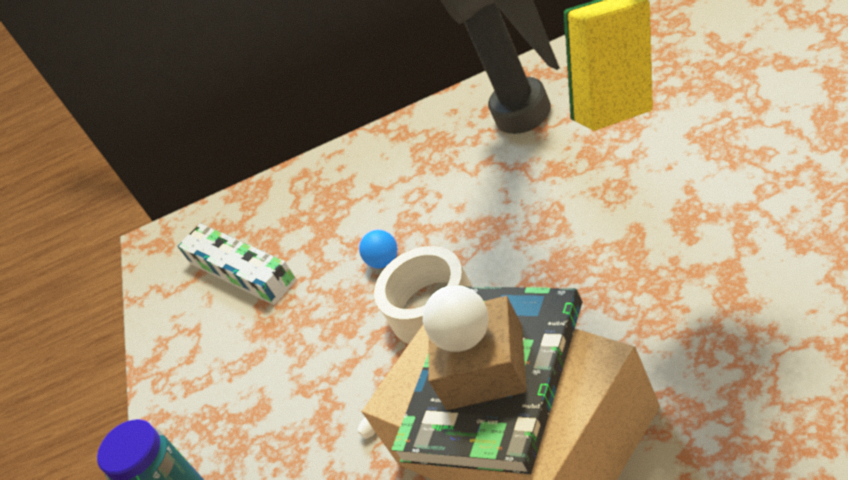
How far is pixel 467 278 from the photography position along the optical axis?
4.460 feet

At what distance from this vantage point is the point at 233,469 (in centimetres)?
133.7

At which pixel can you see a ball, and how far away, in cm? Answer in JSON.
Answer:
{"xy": [455, 318], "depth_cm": 107.0}

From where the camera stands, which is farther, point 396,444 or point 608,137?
point 608,137

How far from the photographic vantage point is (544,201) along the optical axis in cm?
143.4

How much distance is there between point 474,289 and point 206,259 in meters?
0.441

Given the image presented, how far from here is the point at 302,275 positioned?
1502 millimetres

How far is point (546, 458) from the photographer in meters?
1.084

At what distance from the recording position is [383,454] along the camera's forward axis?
127.7cm

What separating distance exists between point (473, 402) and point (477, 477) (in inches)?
3.03

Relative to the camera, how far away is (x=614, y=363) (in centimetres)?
112.4

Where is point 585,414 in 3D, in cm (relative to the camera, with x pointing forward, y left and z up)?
(109.9, -14.0, -15.1)

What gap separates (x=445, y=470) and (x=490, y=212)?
0.368 meters

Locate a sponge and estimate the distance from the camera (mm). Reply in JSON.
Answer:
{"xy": [608, 61], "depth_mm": 1099}

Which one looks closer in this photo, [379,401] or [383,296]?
[379,401]

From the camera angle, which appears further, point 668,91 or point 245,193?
point 245,193

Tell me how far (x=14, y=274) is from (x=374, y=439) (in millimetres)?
2022

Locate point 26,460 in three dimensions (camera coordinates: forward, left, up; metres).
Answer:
(2.623, 0.821, -0.455)

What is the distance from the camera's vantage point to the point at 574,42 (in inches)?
43.32
